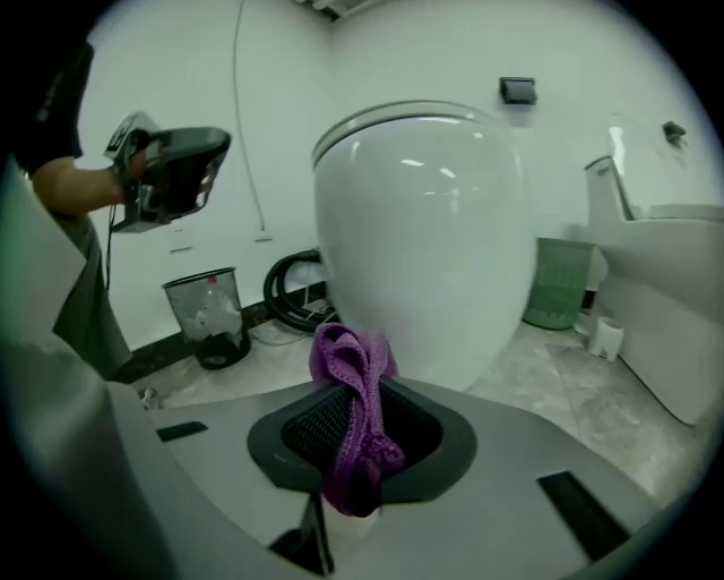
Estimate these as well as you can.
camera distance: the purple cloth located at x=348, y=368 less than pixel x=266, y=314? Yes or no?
Yes

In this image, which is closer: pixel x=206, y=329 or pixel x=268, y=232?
pixel x=206, y=329

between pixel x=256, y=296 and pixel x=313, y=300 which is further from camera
pixel x=313, y=300

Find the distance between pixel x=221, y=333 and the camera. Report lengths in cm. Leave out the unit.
38.3

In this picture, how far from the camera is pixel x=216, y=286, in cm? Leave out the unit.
37.8

